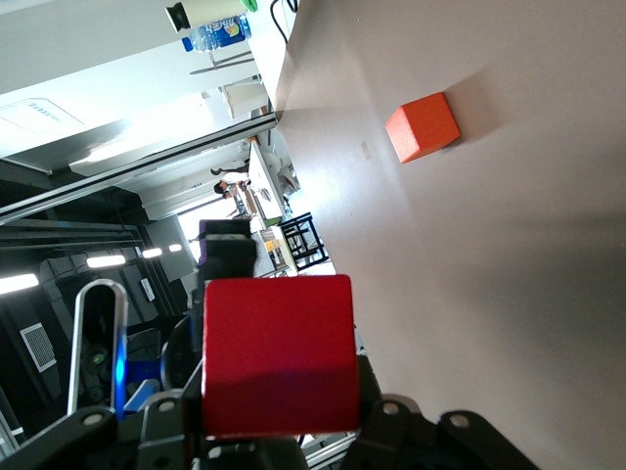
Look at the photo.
Operator: What's the distance from my viewpoint to point 552,173?
Robot: 28.9 centimeters
Operator: Is it point 575,87 or point 514,236 that's farther from the camera?
Robot: point 514,236
Operator: Which is closer: point 545,428, point 498,134?
Robot: point 498,134
Operator: Tell me: point 591,192 or point 385,227, which is nearer the camera?
Robot: point 591,192
